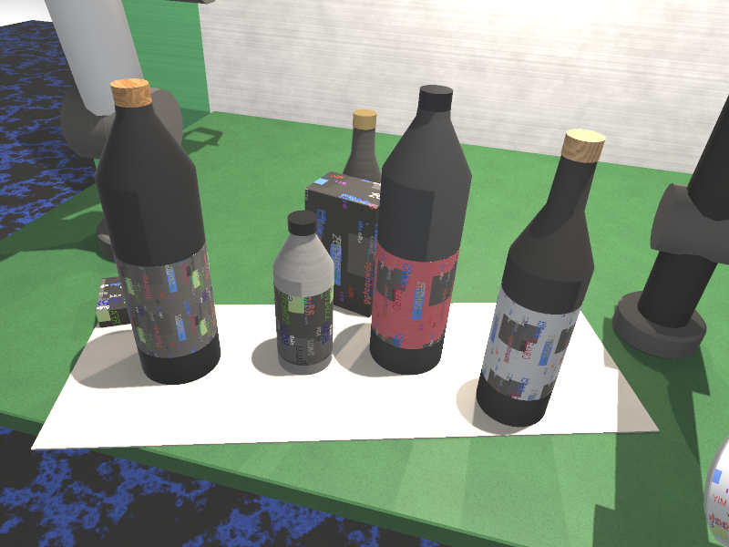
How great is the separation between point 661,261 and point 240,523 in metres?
0.935

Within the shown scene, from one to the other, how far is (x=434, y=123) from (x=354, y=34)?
32.32 inches

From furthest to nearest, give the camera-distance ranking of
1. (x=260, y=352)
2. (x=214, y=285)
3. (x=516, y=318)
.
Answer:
(x=214, y=285)
(x=260, y=352)
(x=516, y=318)

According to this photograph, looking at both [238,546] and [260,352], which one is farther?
[238,546]

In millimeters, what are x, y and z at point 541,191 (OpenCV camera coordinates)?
(350, -161, 1062)

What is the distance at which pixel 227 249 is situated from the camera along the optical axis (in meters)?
0.830

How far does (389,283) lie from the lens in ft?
1.841

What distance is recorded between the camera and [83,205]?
92.5 cm

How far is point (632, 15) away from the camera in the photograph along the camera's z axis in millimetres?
1050

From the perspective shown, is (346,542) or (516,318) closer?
(516,318)

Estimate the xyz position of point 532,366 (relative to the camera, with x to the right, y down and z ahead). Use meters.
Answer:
(0.161, 0.089, 0.515)

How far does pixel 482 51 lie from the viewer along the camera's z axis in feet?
3.775

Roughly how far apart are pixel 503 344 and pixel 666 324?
274 mm

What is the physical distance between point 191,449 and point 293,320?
160 mm

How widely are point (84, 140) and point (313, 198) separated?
1.049ft

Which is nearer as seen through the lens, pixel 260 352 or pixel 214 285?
pixel 260 352

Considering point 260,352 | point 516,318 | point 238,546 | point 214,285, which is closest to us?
point 516,318

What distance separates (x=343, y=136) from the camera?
4.169 feet

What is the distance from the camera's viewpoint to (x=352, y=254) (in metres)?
0.664

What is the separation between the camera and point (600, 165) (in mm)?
1194

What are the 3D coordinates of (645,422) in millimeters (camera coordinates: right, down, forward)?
(302, 160, 577)

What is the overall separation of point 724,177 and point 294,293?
0.455m

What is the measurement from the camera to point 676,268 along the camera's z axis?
2.048 ft
